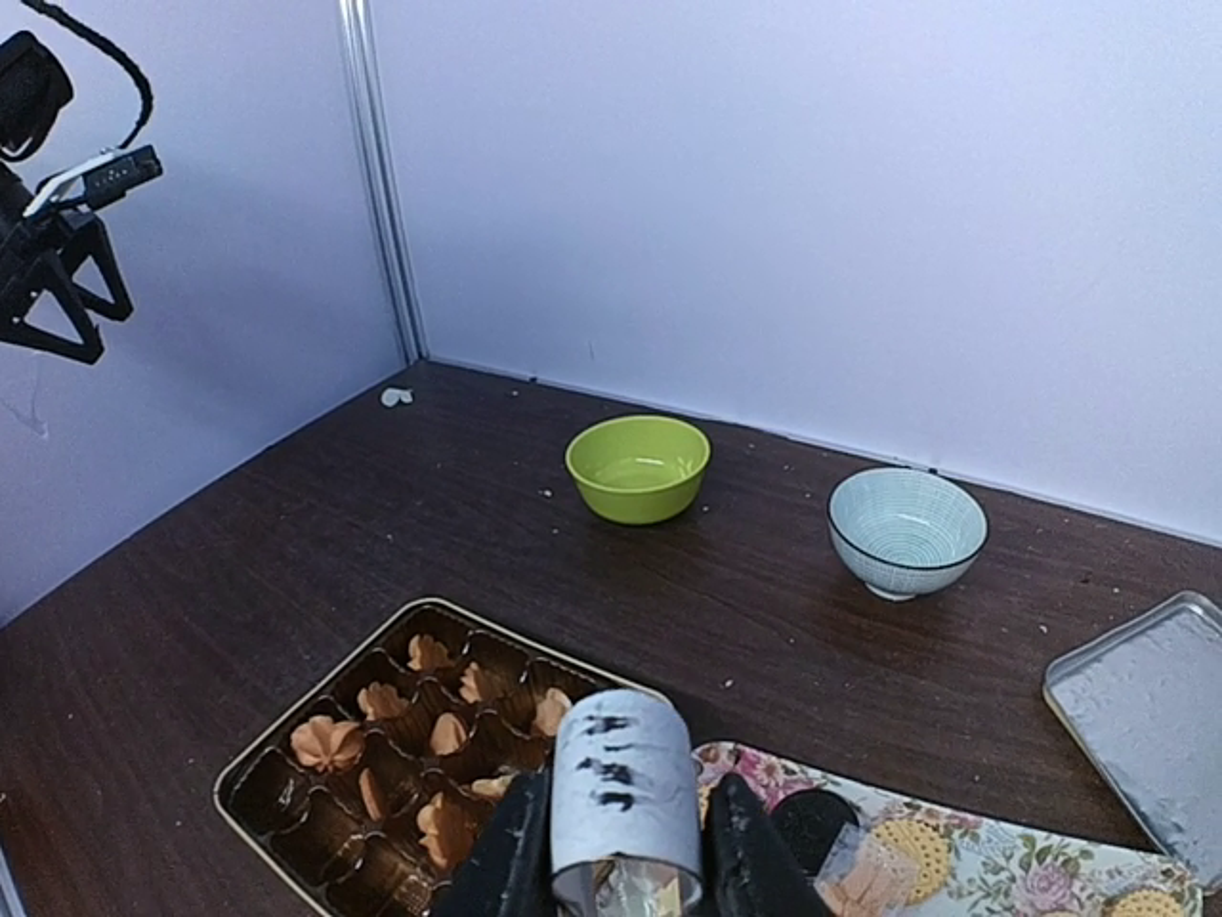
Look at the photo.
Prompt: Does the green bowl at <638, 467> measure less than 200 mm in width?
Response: Yes

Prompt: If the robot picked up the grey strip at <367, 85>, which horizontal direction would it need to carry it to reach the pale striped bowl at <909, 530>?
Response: Right

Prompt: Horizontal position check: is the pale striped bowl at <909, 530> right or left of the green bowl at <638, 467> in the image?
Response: Right

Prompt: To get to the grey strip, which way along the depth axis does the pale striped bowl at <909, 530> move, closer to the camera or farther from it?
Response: Farther

